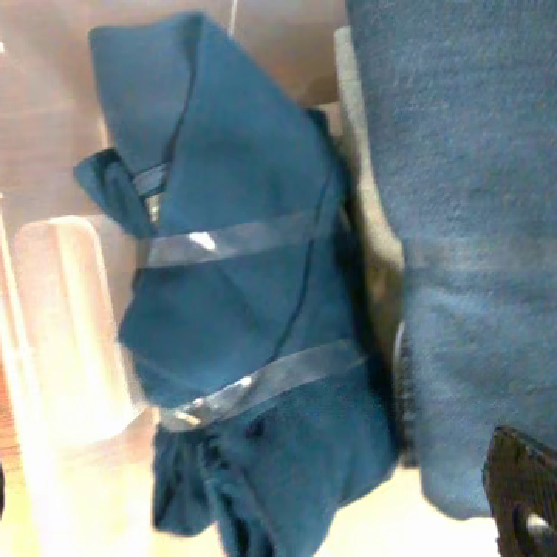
is the garment at x=553, y=107 on the gripper's right side Yes.
Given the gripper's current pointing direction, how far ahead of the fingertips is the garment at x=553, y=107 (inches)? Reply in plain English. I'd say 5.2in.
